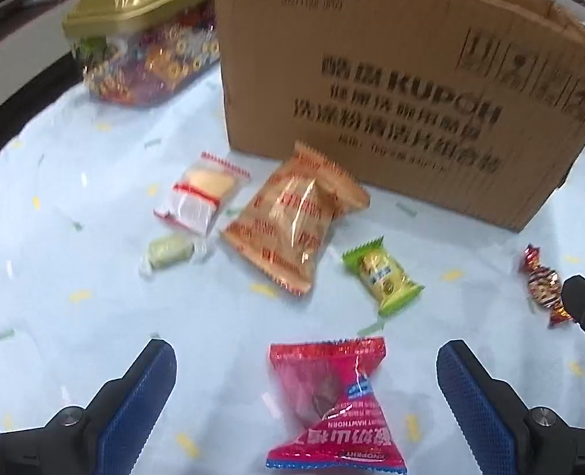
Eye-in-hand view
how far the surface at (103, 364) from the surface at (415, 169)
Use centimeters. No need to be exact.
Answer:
22 cm
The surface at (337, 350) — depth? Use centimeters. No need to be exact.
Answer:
16 cm
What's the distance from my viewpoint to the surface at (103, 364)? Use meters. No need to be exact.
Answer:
0.17 m
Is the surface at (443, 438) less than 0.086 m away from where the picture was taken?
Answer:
No
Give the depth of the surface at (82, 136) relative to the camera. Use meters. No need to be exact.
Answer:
0.28 m
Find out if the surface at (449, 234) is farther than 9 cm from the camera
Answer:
Yes
